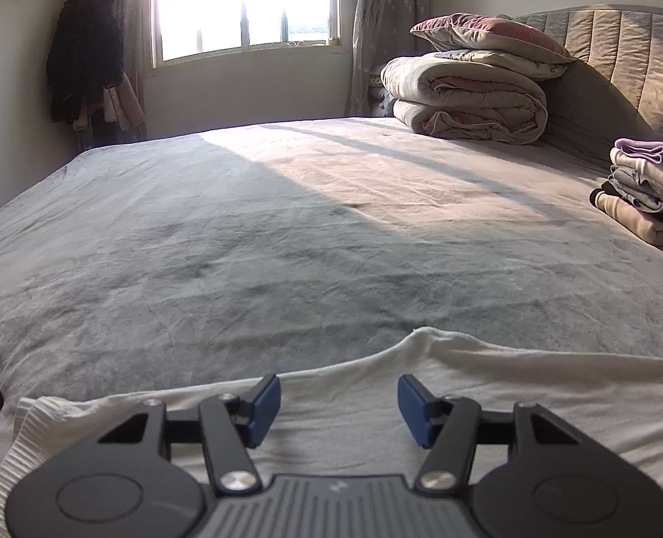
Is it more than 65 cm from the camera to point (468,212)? No.
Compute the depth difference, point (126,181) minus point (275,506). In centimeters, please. 63.1 cm.
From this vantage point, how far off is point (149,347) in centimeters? 21.0 cm.
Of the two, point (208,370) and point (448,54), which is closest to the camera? Point (208,370).
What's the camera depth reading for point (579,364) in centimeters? 17.3 cm.
